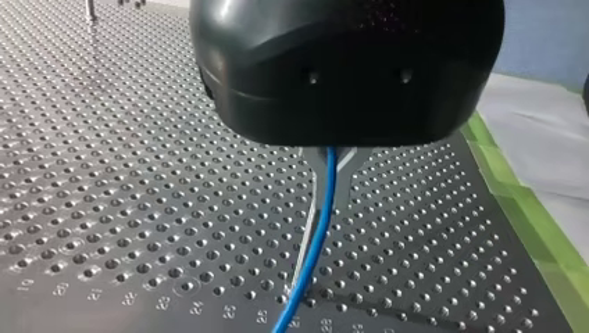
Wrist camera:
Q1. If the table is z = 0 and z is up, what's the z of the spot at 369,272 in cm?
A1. 0.0 cm.

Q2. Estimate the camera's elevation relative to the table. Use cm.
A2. 21.4 cm.

